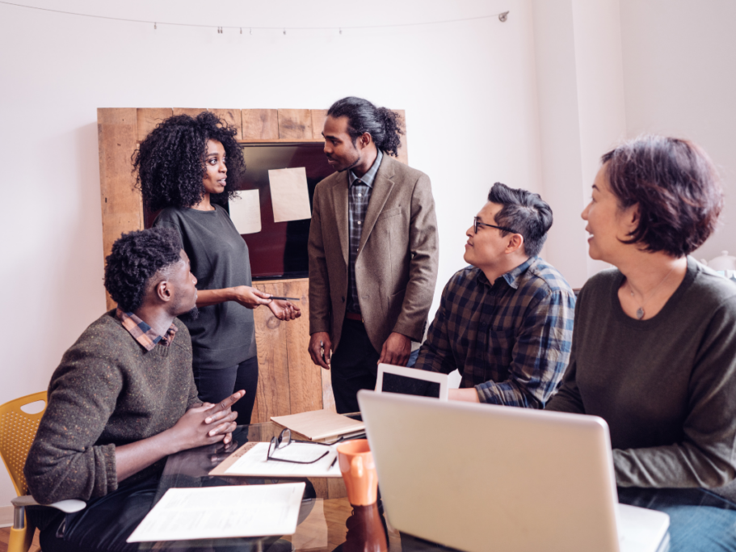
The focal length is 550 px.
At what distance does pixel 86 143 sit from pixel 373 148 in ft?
5.19

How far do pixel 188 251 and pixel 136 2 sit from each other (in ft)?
5.62

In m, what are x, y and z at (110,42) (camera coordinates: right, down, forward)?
(-1.32, -1.20, 2.77)

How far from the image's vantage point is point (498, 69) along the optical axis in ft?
11.1

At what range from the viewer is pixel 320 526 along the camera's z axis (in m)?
0.93

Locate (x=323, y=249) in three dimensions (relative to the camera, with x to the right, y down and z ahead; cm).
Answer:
(-18, -11, 220)

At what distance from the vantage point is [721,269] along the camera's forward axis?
243cm

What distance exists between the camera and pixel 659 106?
9.62 feet

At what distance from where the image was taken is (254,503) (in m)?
0.98

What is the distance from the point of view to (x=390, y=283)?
6.49 ft

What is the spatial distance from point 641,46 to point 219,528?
10.5 feet

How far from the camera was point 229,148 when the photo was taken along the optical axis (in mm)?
2223

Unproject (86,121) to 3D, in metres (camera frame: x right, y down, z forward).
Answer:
(-1.42, -0.78, 2.71)

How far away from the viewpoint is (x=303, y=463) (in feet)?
3.79

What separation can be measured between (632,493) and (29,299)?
2748 millimetres

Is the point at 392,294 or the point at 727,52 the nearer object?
the point at 392,294

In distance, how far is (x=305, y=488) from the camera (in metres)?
1.04

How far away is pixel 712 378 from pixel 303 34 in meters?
2.77

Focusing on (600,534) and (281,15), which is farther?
(281,15)

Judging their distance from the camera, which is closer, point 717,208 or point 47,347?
point 717,208

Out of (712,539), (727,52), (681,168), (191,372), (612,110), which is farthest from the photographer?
(612,110)

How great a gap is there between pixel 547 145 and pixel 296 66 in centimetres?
160

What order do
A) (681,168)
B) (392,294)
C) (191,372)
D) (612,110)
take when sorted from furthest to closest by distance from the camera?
(612,110) > (392,294) > (191,372) > (681,168)
